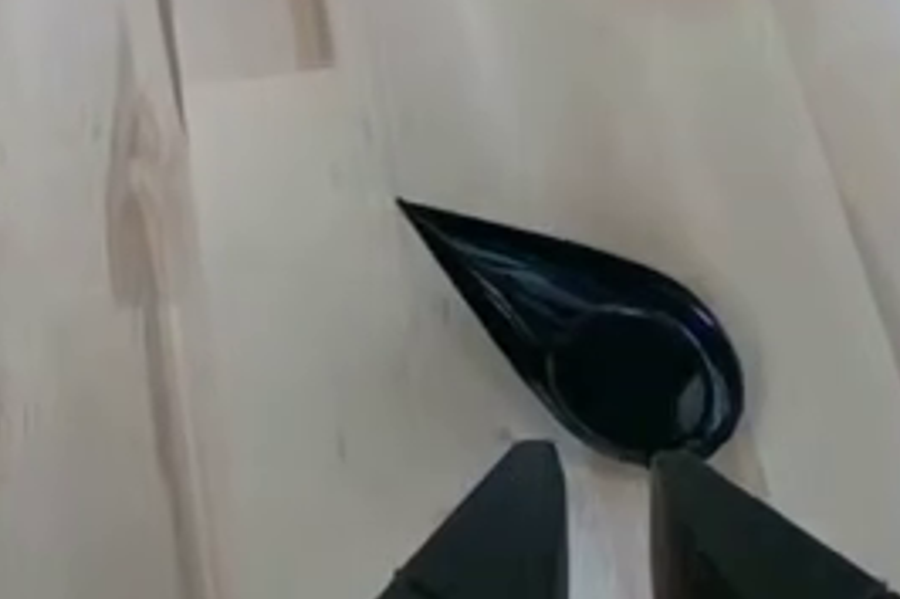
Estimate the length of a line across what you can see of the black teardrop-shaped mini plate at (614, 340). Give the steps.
True size ≈ 4.0 cm
Edges: (516, 368), (624, 260)
Size in the image = sqrt((624 - 516)^2 + (368 - 260)^2) = 153 px
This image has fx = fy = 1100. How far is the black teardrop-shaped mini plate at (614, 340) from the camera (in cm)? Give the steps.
Distance from the camera = focal length * true size / size in the image = 1100 * 4.0 / 153 = 28.8 cm
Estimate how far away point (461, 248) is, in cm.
28.3
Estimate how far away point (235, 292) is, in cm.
28.2
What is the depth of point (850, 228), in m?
0.303
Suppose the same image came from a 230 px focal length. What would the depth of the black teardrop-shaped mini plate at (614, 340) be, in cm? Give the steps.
Distance from the camera = focal length * true size / size in the image = 230 * 4.0 / 153 = 6.0 cm
